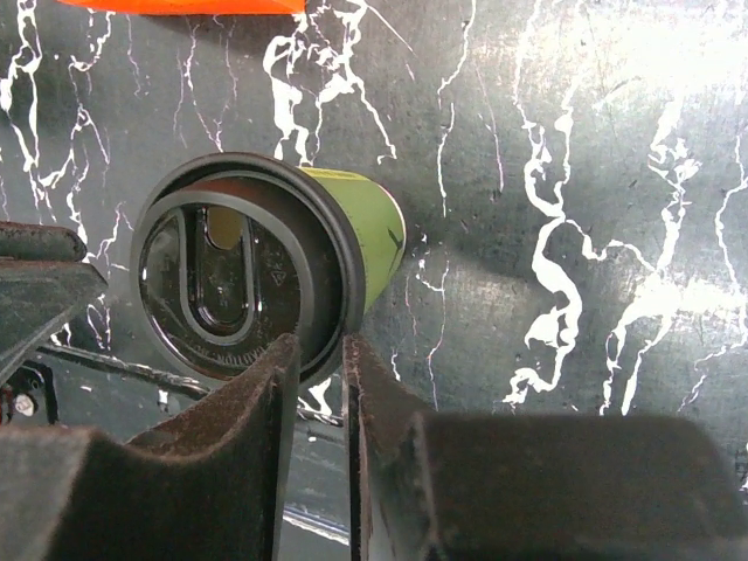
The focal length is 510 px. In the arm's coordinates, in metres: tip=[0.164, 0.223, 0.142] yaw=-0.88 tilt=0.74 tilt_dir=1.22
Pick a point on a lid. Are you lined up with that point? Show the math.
Lid: pixel (241, 279)
Going straight down, the gripper lands at: (337, 330)
Gap right in the picture ≈ -0.031 m
Gap up in the picture ≈ 0.015 m
Picture right, in the arm's axes = (cos(yaw), sin(yaw)) = (cos(-0.88), sin(-0.88)) = (0.637, -0.771)
Picture up, in the arm's axes = (-sin(yaw), cos(yaw)) = (0.771, 0.637)
Move = gap right × picture right + gap up × picture up = -0.031 × (0.637, -0.771) + 0.015 × (0.771, 0.637) = (-0.008, 0.033) m
Goal = tip + move = (0.164, 0.223) + (-0.008, 0.033) = (0.156, 0.256) m
Length of the move = √((-0.008)² + 0.033²) = 0.034 m
Lined up (within 0.02 m)? 0.034 ≥ 0.02, so no
